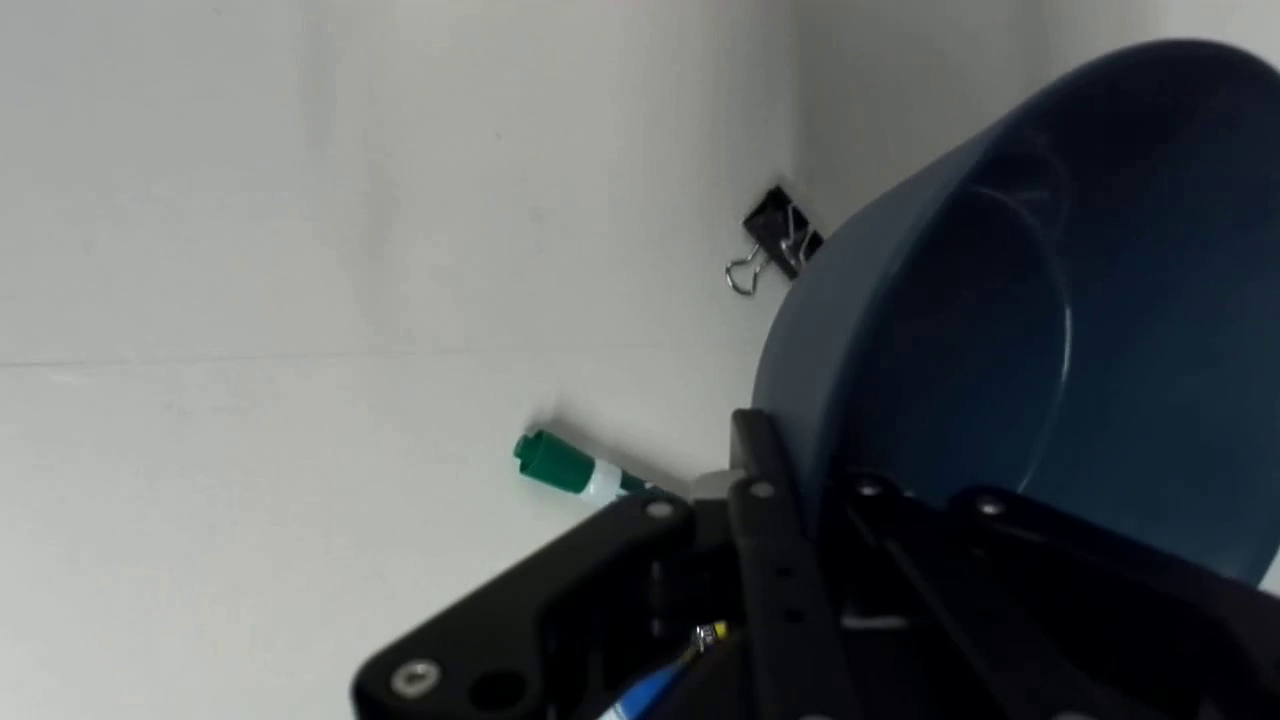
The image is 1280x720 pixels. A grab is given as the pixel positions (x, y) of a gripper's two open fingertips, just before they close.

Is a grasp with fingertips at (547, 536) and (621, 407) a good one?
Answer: Yes

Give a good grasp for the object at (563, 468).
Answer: [[542, 509], [592, 419]]

